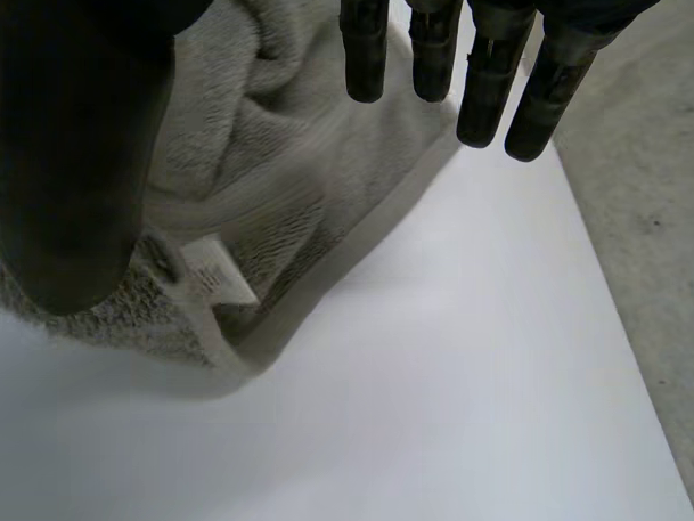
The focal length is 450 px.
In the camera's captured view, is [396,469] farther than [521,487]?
No

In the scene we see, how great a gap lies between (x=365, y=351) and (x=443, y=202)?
7.09 inches

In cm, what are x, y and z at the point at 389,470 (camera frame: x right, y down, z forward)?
(2.4, 12.2, 26.1)

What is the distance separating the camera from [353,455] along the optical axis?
0.25 metres

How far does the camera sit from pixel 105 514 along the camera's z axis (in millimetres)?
172

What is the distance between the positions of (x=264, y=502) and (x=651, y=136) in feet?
1.95

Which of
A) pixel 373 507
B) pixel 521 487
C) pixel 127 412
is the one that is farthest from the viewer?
pixel 521 487

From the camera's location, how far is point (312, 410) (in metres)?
0.24

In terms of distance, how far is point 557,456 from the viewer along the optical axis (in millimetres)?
383

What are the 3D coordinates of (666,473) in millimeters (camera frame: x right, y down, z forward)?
(369, 247, 519)

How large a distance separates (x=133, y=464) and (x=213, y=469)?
34 millimetres

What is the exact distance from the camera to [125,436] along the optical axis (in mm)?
184

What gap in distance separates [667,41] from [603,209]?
0.681 ft

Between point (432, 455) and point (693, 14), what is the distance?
0.58m

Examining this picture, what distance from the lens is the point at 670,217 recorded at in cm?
53.6

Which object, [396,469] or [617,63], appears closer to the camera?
[396,469]

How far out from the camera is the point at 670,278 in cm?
53.9

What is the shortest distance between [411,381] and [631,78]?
0.51 meters

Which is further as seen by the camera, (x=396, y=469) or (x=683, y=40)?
(x=683, y=40)

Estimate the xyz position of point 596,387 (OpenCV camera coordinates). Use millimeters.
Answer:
(265, 134, 476)

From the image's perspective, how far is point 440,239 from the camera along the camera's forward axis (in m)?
0.38

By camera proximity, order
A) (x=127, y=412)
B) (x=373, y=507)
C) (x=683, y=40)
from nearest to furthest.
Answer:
(x=127, y=412) → (x=373, y=507) → (x=683, y=40)

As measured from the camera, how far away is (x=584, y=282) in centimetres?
54.5
